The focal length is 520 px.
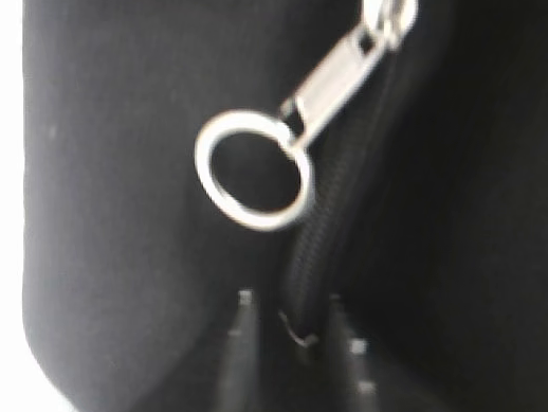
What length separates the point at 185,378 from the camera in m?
0.082

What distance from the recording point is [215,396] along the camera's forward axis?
77 millimetres

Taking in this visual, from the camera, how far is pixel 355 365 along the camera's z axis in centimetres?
8.6

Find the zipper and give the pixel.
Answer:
(348, 181)

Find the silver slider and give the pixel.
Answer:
[388,2]

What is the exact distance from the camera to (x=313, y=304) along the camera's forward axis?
0.361 feet

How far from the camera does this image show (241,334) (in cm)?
9.7

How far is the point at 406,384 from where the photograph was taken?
3.19 inches

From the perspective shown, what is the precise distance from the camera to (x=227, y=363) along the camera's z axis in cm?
8.7
